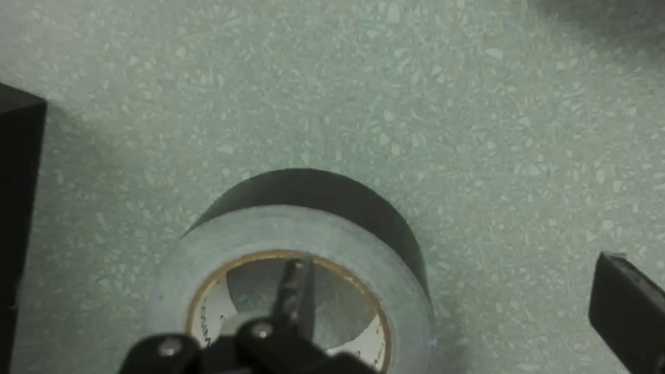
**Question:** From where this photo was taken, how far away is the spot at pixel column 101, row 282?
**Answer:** 26.5 cm

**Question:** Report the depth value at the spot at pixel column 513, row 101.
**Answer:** 22.0 cm

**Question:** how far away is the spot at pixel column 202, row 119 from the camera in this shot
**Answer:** 23.5 cm

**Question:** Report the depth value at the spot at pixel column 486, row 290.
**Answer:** 24.6 cm

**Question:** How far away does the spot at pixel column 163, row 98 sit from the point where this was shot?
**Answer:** 23.4 cm

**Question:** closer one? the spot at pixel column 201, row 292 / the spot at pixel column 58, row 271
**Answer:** The spot at pixel column 201, row 292

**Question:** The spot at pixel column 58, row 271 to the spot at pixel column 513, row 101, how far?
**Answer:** 23.0 cm

